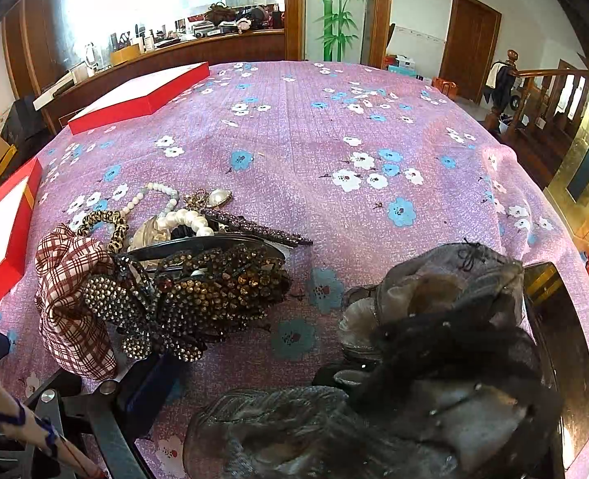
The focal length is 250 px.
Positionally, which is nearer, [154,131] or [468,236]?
[468,236]

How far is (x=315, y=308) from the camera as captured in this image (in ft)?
0.399

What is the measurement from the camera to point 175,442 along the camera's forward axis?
75mm

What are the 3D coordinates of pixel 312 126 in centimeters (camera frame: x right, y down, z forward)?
(1.9, -12.2, 25.2)

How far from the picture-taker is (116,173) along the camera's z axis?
0.684 ft

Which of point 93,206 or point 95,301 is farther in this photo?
point 93,206

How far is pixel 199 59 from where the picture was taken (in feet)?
1.929

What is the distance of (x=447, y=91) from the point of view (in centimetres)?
279.7

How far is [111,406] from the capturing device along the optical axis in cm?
5.0

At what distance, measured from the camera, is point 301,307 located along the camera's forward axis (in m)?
0.122

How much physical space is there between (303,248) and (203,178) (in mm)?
106

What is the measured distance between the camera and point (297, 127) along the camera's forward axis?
25.1cm

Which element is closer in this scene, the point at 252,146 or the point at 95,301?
the point at 95,301

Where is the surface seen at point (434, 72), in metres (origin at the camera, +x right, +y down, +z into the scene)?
(2.197, -2.716, 2.914)

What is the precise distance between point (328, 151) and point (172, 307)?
0.188 meters

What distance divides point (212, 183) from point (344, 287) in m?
0.127

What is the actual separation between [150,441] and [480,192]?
27.8 centimetres

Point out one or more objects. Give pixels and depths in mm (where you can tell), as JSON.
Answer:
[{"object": "long beaded clip", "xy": [256, 226], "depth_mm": 146}, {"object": "rhinestone butterfly clip", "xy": [191, 298], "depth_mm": 76}, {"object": "grey-black gauze hair bow", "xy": [420, 367]}]
